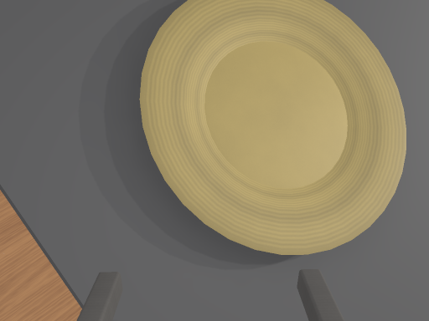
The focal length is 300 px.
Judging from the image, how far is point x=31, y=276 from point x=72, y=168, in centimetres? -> 82.0 cm
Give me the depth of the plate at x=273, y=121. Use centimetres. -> 21.0 cm
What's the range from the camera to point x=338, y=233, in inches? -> 7.6 in
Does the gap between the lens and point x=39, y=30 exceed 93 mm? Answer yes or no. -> Yes
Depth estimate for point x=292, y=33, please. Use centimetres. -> 22.6 cm
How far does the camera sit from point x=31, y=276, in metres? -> 0.807 m
